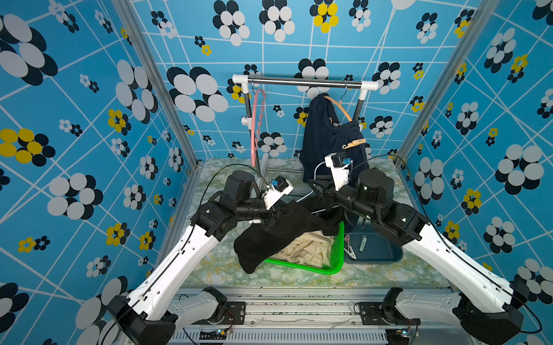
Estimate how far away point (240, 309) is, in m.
0.76
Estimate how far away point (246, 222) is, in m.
0.59
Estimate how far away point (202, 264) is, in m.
0.87
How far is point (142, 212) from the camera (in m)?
0.83
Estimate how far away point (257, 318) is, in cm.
74.4
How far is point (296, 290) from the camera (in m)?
0.83
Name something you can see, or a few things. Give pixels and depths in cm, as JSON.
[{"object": "pink plastic hanger", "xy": [253, 151], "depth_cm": 70.9}, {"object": "mint green clothespin", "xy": [363, 243], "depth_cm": 89.0}, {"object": "white metal clothes rack", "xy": [261, 158], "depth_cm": 119.1}]
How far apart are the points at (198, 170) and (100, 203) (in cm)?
60.1
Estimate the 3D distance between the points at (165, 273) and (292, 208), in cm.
35.4
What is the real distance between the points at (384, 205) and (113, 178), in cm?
80.3
